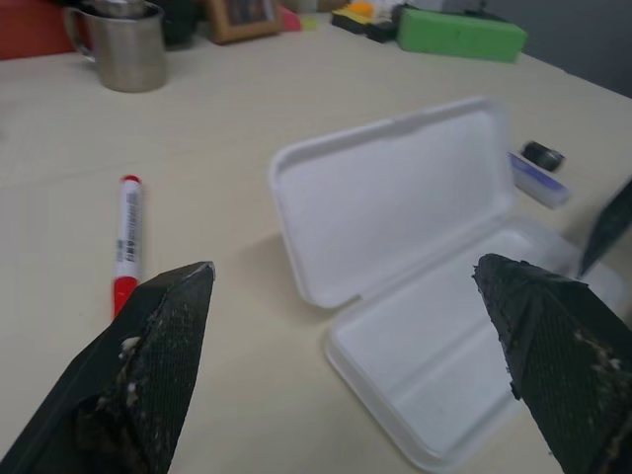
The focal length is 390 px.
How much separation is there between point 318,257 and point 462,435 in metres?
0.11

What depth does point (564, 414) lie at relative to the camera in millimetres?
69

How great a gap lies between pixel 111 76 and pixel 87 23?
0.05m

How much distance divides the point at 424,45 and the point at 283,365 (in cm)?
59.9

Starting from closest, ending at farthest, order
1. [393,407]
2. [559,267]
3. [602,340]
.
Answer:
[602,340]
[393,407]
[559,267]

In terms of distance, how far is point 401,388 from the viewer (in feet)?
0.63

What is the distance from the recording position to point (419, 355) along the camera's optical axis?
207 mm

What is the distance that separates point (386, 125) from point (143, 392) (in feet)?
0.61

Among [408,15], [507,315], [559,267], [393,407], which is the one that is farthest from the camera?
[408,15]

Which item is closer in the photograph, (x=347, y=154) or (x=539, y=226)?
(x=347, y=154)

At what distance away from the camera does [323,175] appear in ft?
0.66

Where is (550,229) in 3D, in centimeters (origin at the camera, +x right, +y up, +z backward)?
(19.1, 0.8, -31.2)

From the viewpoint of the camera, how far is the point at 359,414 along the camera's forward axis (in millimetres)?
184

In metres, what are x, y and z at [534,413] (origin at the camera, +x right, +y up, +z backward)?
(0.045, -0.036, -0.078)

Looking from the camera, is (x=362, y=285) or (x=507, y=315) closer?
(x=507, y=315)

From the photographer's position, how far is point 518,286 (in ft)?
0.27

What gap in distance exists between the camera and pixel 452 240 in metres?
0.27

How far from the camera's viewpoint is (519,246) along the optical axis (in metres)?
0.29

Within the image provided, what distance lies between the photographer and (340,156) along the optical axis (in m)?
0.20

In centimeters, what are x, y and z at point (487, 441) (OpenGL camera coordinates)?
(8.0, -9.5, -18.0)

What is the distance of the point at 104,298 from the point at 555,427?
22.0 cm

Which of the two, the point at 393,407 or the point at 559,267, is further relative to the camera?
the point at 559,267

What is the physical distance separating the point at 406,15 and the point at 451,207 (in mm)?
489
